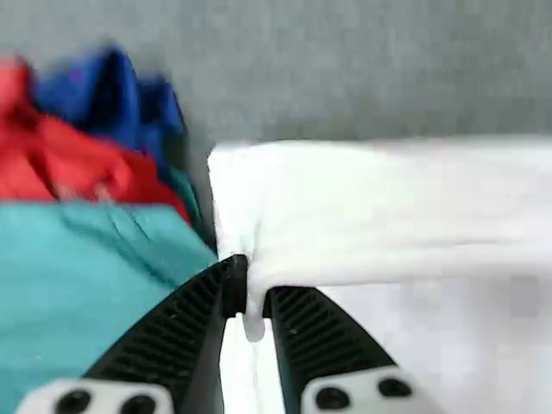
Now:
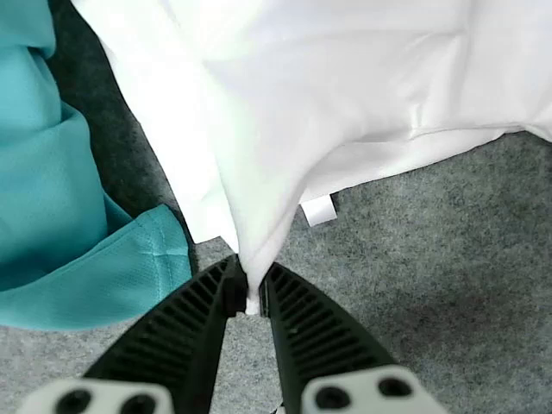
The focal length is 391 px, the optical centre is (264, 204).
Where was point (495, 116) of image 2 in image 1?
out of view
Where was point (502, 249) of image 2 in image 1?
out of view
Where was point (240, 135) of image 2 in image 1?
out of view
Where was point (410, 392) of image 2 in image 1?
on the gripper
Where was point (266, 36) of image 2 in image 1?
hidden
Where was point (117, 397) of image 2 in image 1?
on the gripper
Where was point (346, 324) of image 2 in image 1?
on the gripper
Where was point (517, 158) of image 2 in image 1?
out of view
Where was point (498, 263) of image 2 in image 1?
out of view
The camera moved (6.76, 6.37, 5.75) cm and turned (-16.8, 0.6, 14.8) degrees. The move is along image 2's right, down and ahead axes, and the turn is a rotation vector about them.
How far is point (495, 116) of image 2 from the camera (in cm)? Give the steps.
Match in image 1: out of view, so can't triangulate
Depth by eye ≈ 16.0 cm
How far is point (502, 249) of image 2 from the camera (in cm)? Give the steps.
Match in image 1: out of view, so can't triangulate
Depth by eye ≈ 19.2 cm
